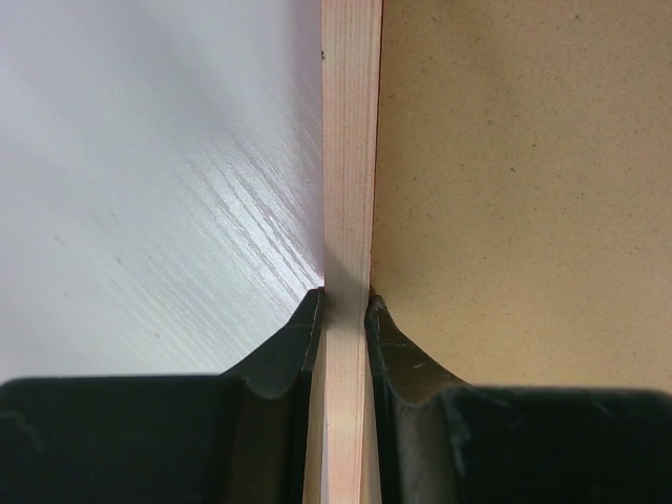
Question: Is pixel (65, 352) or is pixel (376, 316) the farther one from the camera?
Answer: Pixel (65, 352).

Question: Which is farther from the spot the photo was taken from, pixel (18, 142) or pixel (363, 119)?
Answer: Pixel (18, 142).

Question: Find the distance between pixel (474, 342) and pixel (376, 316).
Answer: 7.0 centimeters.

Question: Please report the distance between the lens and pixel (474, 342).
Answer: 16.7 centimeters.

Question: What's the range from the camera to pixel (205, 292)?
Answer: 16.1 centimeters.

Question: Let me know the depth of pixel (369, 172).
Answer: 11.6 centimeters.

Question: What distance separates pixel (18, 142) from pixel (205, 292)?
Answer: 7.9 centimeters.

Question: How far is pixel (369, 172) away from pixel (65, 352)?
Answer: 15.9 centimeters.

